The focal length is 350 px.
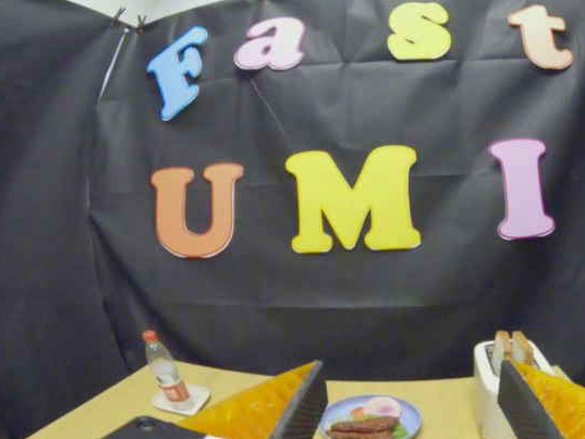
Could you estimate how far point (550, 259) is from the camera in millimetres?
721

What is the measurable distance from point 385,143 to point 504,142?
1.042ft

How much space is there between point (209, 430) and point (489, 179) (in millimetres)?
885

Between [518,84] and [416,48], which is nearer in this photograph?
[518,84]

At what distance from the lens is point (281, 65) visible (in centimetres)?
95.1

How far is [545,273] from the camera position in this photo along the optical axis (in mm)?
727

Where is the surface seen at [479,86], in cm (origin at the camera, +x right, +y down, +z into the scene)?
(47.4, -42.1, 78.1)

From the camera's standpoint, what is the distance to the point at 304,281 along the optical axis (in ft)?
3.015

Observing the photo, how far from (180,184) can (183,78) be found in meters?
0.405

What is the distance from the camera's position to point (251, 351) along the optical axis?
963mm

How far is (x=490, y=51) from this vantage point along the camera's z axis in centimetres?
76.6

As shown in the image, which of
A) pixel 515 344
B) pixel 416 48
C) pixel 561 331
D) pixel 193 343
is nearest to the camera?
pixel 515 344

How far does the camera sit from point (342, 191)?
89.7 centimetres

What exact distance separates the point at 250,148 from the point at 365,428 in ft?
2.721

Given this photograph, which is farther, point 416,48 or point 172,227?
point 172,227

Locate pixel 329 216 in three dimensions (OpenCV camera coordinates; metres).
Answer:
(0.095, -0.010, 0.906)

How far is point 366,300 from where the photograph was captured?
0.867 m
